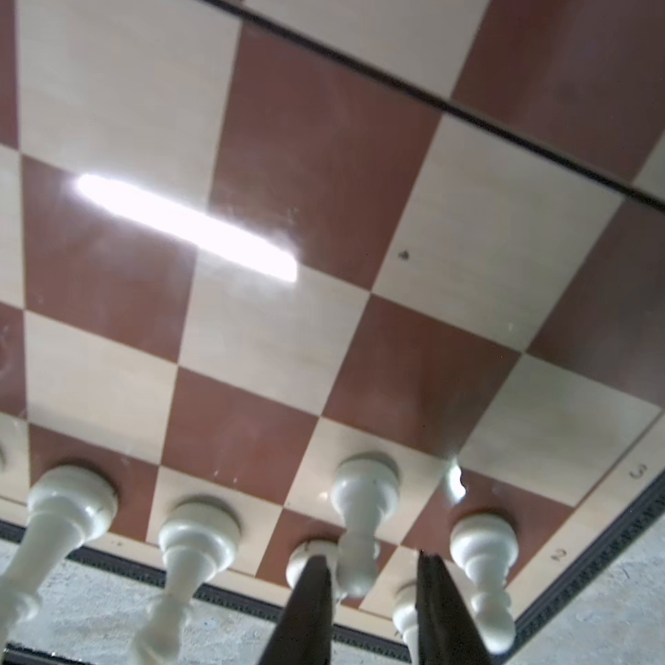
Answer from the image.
> my fingertips and the white pawn: how far apart in cm? Answer in a sentence.
The separation between the fingertips and the white pawn measures 1.4 cm.
